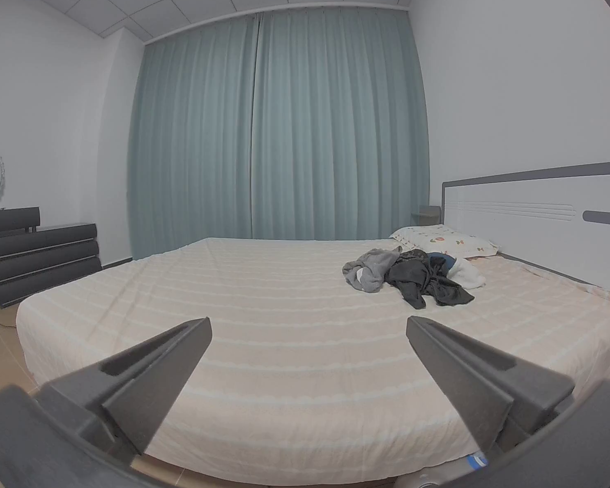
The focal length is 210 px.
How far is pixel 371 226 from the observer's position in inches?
75.35

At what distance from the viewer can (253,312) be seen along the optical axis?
0.585 m

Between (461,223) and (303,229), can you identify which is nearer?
(461,223)

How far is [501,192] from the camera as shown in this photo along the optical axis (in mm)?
868

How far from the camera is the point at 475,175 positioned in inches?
43.67

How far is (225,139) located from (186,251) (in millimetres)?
1216

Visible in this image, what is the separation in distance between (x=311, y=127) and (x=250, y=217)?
3.359ft

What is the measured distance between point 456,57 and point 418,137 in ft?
2.666

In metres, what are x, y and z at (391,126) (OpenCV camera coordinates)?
(0.817, -1.079, 1.714)

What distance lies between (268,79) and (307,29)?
2.425 feet

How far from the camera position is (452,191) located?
4.470 ft

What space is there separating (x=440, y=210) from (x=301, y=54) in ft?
6.517

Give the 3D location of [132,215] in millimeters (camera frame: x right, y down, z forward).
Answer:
(-2068, -292, 2117)

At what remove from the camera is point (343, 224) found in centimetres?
192.8

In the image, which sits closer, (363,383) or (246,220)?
(363,383)

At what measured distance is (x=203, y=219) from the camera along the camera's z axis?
2043 mm

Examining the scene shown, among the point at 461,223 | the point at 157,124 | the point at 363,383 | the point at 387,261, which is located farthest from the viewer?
the point at 157,124

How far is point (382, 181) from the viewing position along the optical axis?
1831 mm

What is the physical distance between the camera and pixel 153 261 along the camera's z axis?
100.7 cm

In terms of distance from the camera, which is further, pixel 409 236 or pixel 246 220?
pixel 246 220

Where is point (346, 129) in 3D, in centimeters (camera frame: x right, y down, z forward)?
(38.1, -104.1, 174.9)

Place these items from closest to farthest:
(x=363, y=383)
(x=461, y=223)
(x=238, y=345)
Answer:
1. (x=363, y=383)
2. (x=238, y=345)
3. (x=461, y=223)

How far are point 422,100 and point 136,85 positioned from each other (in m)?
3.363
